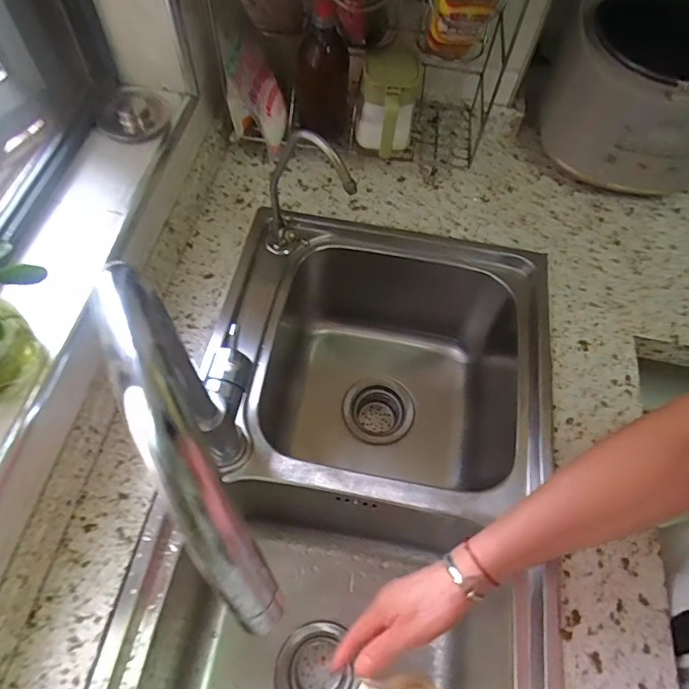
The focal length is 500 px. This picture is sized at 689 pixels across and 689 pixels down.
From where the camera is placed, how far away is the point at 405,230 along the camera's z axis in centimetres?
67.9

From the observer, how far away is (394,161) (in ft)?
2.402

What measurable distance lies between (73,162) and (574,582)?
689 mm

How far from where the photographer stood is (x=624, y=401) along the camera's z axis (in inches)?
22.80

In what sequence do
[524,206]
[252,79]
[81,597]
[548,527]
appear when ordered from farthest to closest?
[524,206] → [252,79] → [81,597] → [548,527]

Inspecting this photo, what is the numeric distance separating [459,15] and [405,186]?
24.3cm

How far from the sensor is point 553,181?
74.1 centimetres

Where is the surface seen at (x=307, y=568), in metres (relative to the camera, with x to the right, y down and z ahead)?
(-0.050, 0.298, 0.659)

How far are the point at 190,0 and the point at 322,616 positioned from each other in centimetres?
75.5

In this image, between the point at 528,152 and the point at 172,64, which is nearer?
the point at 172,64

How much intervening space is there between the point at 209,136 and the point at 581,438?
1.990 ft

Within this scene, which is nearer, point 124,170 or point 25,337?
point 25,337

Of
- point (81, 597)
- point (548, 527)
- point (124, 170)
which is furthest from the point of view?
point (124, 170)

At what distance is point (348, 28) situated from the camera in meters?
0.574

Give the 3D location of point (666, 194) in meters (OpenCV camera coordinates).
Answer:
(0.471, -0.219, 0.727)

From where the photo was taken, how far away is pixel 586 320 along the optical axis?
24.82 inches

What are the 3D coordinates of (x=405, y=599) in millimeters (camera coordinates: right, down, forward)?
(52, 216, 420)

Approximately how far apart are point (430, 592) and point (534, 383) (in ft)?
0.891

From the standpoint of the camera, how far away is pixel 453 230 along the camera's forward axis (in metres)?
0.684

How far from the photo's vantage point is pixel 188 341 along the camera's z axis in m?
0.581

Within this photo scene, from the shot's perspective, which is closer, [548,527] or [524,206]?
[548,527]

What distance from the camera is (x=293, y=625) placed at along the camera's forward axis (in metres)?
0.646

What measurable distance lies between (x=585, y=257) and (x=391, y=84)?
13.48 inches
